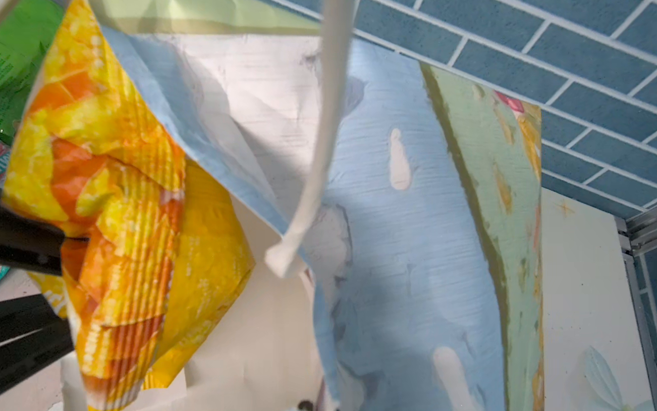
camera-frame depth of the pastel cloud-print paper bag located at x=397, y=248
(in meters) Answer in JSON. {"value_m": 0.117}
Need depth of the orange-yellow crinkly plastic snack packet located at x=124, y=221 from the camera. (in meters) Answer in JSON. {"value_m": 0.093}
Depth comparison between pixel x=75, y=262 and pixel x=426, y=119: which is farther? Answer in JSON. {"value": "pixel x=426, y=119"}
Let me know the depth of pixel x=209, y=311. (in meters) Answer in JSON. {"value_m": 0.116}
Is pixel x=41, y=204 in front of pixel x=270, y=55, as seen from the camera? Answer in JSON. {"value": true}
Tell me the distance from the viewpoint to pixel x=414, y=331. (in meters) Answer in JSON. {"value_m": 0.111}
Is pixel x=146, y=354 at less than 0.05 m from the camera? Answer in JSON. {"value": false}
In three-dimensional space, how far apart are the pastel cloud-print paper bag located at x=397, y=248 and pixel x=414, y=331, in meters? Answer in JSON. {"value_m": 0.026}
